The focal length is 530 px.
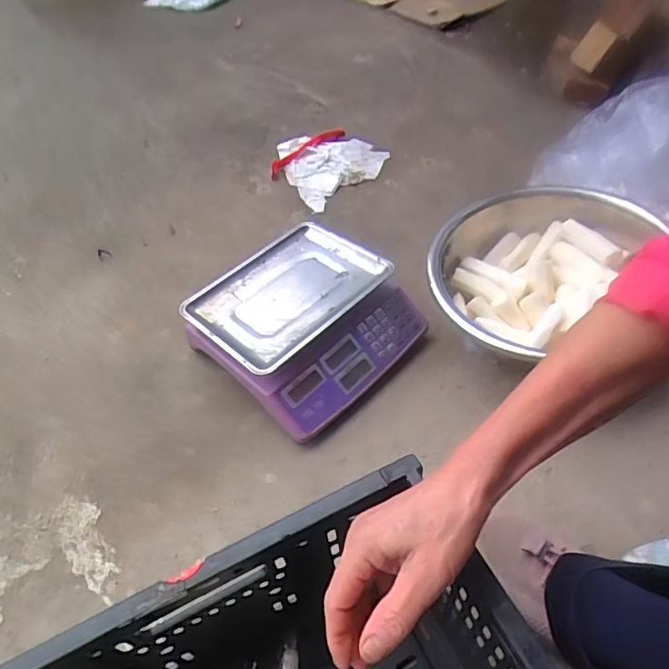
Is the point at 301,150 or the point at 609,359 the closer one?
the point at 609,359

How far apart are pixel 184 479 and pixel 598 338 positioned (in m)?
0.556

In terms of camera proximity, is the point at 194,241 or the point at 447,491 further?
the point at 194,241

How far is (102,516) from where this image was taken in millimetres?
680

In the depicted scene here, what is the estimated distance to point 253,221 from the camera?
113.6 cm

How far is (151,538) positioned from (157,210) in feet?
2.284

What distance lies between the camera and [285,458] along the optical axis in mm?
701

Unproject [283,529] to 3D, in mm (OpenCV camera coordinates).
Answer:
(-40, 150, 405)

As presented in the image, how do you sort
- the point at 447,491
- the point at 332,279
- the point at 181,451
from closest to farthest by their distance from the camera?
the point at 447,491
the point at 181,451
the point at 332,279

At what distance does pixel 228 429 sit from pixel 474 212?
53.1 cm

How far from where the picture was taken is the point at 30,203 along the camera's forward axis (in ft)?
3.837

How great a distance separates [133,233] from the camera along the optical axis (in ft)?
3.523

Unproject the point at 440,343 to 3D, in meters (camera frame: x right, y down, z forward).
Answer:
(0.170, 0.014, 0.845)

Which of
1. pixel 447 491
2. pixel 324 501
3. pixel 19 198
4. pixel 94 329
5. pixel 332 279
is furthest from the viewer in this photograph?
pixel 19 198

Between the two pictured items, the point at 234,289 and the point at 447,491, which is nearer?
the point at 447,491

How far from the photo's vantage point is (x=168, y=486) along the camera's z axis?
70.2 centimetres

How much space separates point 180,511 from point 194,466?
2.46 inches

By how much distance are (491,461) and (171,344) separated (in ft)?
2.174

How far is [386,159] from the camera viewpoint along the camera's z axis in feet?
3.967

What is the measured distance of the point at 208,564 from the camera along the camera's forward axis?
39.1cm

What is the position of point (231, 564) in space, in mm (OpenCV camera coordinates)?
(-77, 172, 394)

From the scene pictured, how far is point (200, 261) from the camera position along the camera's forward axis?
1.070 metres

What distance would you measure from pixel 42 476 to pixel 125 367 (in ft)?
0.646
